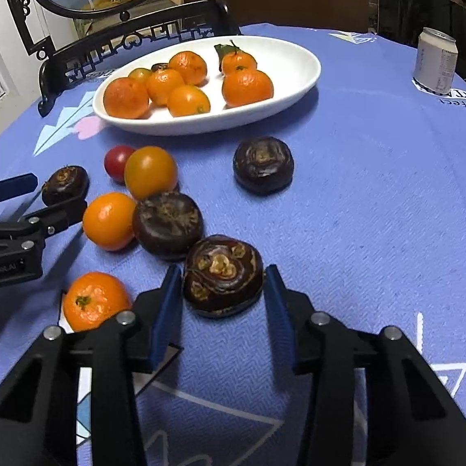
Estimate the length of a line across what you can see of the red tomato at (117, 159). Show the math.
Real size ~ 2.7 cm
Endpoints: (111, 178), (122, 144)
Size in pixels = sqrt((122 - 111)**2 + (178 - 144)**2) = 36 px
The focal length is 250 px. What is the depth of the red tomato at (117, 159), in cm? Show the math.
Depth = focal length * real size / size in pixels = 250 * 2.7 / 36 = 18.8 cm
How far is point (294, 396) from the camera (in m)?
0.087
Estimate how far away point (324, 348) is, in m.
0.059
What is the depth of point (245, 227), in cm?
14.9
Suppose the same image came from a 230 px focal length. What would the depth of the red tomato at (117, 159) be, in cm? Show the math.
Depth = focal length * real size / size in pixels = 230 * 2.7 / 36 = 17.2 cm
